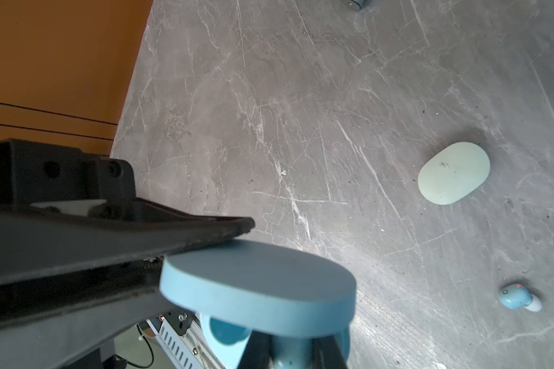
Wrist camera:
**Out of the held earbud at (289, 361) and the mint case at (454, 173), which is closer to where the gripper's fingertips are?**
The held earbud

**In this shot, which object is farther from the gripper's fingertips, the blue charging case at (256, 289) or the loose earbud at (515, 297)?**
The loose earbud

